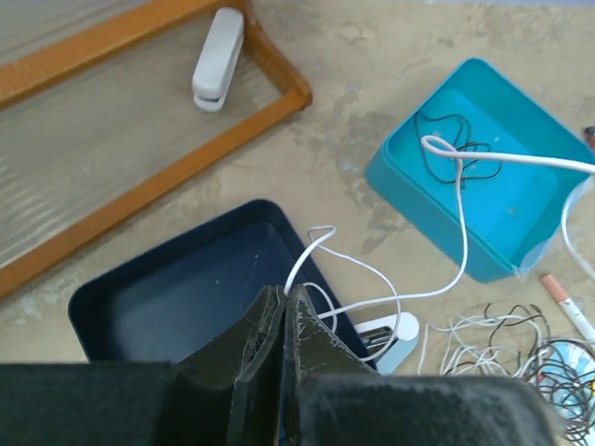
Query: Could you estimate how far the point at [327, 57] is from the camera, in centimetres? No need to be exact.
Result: roughly 48cm
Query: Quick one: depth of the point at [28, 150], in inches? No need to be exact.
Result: roughly 15in
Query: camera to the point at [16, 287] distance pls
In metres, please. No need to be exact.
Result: roughly 0.33m
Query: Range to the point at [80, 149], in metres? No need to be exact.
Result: roughly 0.39m
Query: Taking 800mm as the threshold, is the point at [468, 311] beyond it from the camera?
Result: no
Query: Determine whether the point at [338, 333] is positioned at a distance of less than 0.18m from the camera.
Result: no
